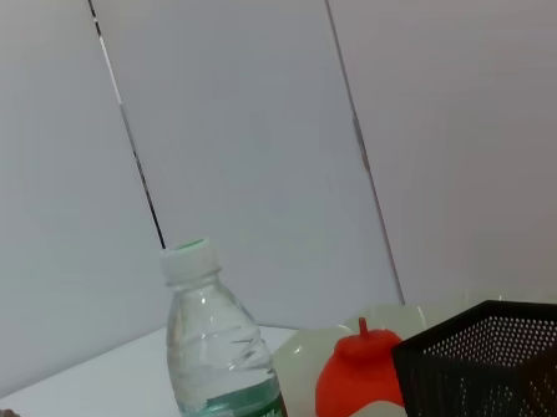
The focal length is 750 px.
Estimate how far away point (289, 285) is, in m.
0.82
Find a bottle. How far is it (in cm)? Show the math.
Position in the image: (224, 382)
Endpoints: (181, 411), (278, 384)
Span in the image = √((278 − 181)² + (411 − 384)²) = 101 px
Physical span ≈ 5.7 cm
Depth = focal length × physical span ÷ span in the image = 750 × 5.7 ÷ 101 = 42.3 cm
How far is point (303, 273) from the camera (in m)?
0.79
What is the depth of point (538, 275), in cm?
55.7
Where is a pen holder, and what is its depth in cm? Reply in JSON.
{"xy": [479, 374], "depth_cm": 32.0}
